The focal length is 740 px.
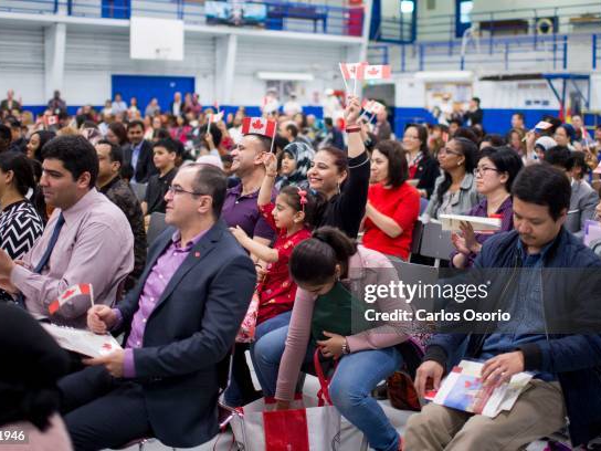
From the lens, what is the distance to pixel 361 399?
9.99 feet

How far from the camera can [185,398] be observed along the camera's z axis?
8.56 ft

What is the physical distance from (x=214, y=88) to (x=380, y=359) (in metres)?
18.4

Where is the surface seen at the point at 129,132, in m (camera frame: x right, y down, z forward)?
(-2.05, -1.12, 8.87)

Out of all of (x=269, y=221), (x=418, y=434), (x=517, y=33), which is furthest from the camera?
(x=517, y=33)

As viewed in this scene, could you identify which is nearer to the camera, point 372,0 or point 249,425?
point 249,425

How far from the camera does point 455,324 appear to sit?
9.13ft

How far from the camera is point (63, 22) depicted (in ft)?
54.5

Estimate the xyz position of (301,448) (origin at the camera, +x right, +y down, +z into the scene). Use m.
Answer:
(0.00, 0.88, 2.94)

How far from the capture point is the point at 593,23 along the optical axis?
19.4 meters

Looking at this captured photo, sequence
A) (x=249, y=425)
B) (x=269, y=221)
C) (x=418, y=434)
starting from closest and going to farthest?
(x=418, y=434)
(x=249, y=425)
(x=269, y=221)

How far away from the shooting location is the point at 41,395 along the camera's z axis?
5.31ft

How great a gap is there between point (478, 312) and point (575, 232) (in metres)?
2.89

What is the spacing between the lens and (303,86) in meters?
22.6

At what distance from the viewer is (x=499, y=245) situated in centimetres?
281

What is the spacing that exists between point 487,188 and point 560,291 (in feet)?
5.43

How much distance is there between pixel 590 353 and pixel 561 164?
336 centimetres

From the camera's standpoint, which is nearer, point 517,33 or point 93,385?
point 93,385

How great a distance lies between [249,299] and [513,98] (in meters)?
18.2

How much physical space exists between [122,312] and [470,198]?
2.86m

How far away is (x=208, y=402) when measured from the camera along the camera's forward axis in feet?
8.76

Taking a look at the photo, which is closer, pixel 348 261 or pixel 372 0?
pixel 348 261

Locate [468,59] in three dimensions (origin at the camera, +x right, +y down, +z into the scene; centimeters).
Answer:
(486, -480, 2141)
